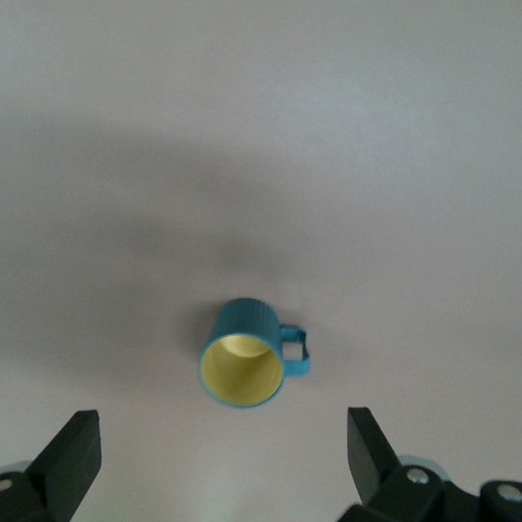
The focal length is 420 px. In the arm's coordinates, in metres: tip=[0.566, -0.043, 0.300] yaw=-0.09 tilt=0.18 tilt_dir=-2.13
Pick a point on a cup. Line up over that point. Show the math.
Cup: pixel (245, 369)
Where the gripper would land: (261, 241)
Offset right in the picture ≈ -0.018 m
Offset up in the picture ≈ -0.136 m
Picture right, in the arm's axes = (cos(yaw), sin(yaw)) = (cos(-0.09), sin(-0.09)) = (0.996, -0.090)
Picture up, in the arm's axes = (-sin(yaw), cos(yaw)) = (0.090, 0.996)
Move = offset right × picture right + offset up × picture up = -0.018 × (0.996, -0.090) + (-0.136) × (0.090, 0.996) = (-0.030, -0.134) m
Goal = tip + move = (0.566, -0.043) + (-0.030, -0.134) = (0.536, -0.177) m
Distance to move = √((-0.030)² + (-0.134)²) = 0.137 m
Lined up before the move (within 0.02 m)? 0.137 ≥ 0.02, so no
